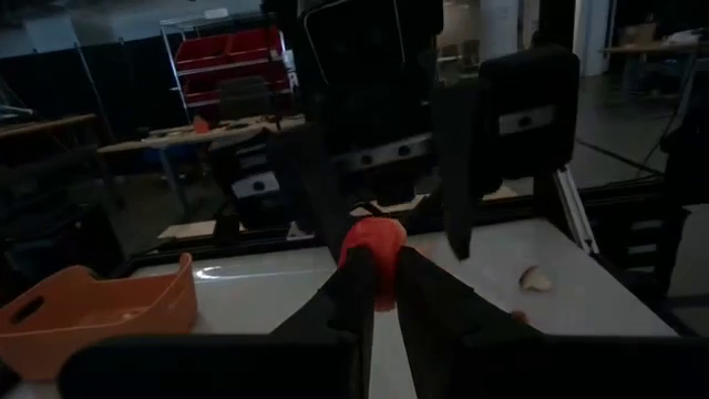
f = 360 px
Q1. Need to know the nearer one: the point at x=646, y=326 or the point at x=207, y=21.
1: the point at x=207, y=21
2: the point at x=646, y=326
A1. 2

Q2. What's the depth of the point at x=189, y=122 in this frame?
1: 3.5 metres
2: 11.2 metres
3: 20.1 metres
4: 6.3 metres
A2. 1

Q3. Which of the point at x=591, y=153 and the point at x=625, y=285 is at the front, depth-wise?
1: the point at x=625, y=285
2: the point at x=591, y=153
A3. 1

